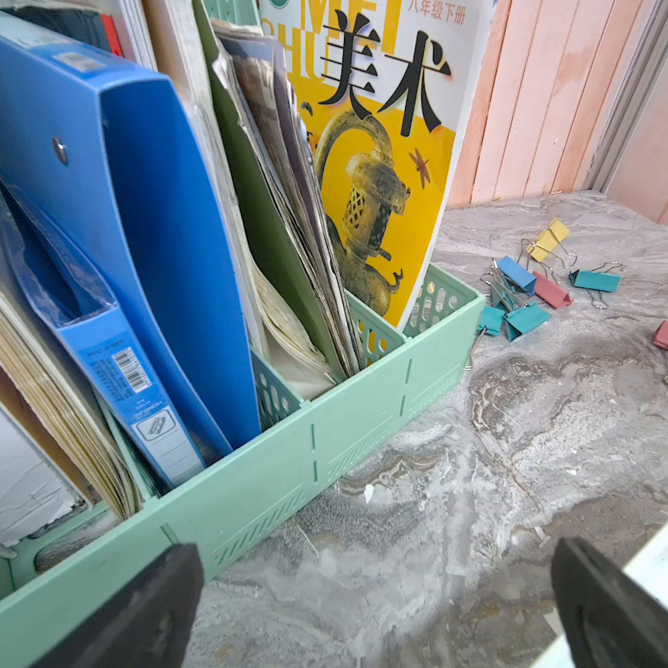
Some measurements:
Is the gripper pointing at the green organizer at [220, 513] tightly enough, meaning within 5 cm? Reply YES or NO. NO
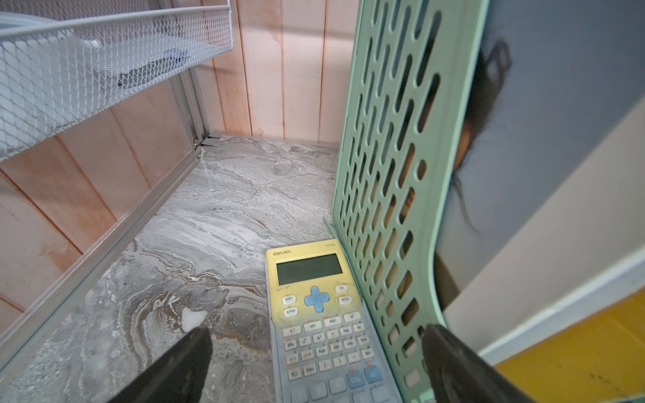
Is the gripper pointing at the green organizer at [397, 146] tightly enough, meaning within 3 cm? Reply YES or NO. NO
